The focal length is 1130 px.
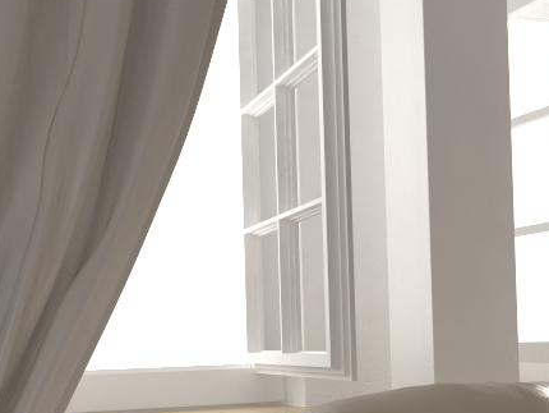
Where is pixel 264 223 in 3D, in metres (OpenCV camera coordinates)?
(-0.02, 0.04, 2.41)

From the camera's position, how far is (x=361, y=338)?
2.59m

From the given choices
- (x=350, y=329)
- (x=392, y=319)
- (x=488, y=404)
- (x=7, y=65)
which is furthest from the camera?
(x=392, y=319)

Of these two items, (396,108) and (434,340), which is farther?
(396,108)

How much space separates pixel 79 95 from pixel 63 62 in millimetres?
86

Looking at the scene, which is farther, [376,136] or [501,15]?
[376,136]

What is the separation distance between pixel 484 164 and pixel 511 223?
0.14 metres

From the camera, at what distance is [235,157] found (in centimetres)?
269

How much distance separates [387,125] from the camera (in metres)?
2.47

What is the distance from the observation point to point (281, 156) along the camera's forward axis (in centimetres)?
232

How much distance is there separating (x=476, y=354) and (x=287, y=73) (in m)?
0.68

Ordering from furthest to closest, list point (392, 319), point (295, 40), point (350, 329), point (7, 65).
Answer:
point (295, 40) > point (392, 319) > point (350, 329) > point (7, 65)

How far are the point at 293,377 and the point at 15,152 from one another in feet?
3.58

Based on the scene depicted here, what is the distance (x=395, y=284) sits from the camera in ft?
7.92

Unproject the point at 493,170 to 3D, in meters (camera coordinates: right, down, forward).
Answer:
(0.45, -0.08, 2.34)

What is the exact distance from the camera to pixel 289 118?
91.7 inches

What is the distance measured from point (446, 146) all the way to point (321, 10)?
1.44 ft

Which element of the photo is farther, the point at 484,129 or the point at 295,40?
the point at 295,40

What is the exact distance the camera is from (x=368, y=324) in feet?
8.52

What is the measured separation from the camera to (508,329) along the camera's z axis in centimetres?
231

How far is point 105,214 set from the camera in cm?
174

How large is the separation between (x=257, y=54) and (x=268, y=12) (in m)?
0.11

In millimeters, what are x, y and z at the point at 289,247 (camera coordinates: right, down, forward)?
(30, 83, 2297)
